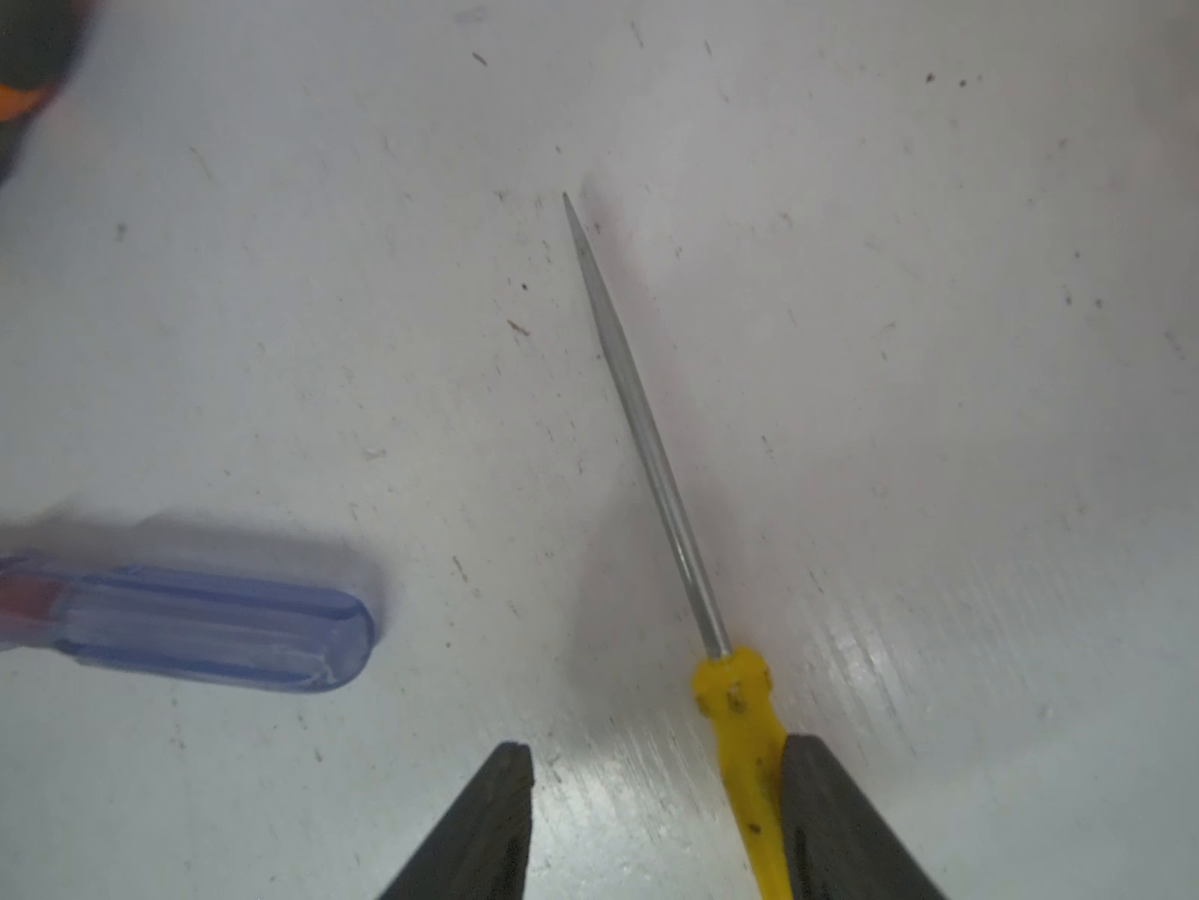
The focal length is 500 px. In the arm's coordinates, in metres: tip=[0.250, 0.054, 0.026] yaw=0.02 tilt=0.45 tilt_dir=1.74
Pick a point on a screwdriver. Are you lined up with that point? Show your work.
Screwdriver: at (201, 626)
Where the gripper would land: (630, 716)
Error right in the image ≈ -0.089 m
Error up in the image ≈ 0.020 m
Image right, in the arm's axes = (cos(yaw), sin(yaw)) = (cos(0.02), sin(0.02)) = (1.000, 0.020)
Image up, in the arm's axes = (-sin(yaw), cos(yaw)) = (-0.020, 1.000)
Move = error right * image right + error up * image up = -0.089 * (1.000, 0.020) + 0.020 * (-0.020, 1.000) = (-0.089, 0.018) m
New position = tip + move = (0.250, 0.054) + (-0.089, 0.018) = (0.161, 0.072) m
Distance to move = sqrt((-0.089)^2 + 0.018^2) = 0.091 m
Lined up (within 0.02 m)? 0.091 >= 0.02, so no
